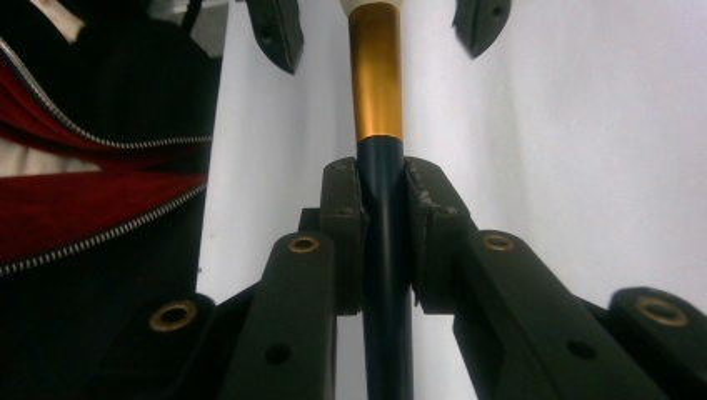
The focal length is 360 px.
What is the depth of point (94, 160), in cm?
22.0
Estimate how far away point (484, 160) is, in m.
0.184
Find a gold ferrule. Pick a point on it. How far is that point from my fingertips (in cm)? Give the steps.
Where the fingertips would meet: pixel (381, 221), depth: about 11.2 cm
Gold ferrule: pixel (374, 19), depth: about 9.7 cm
Forward = object depth - fingertip depth = 9.7 - 11.2 = -1.5 cm
Right of the fingertips: about -0.3 cm
Down from the fingertips: about -5.5 cm
Straight-line distance = sqrt(forward^2 + right^2 + down^2) = sqrt((-1.5)^2 + (-0.3)^2 + (-5.5)^2) = 5.7 cm
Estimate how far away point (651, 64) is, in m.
0.183
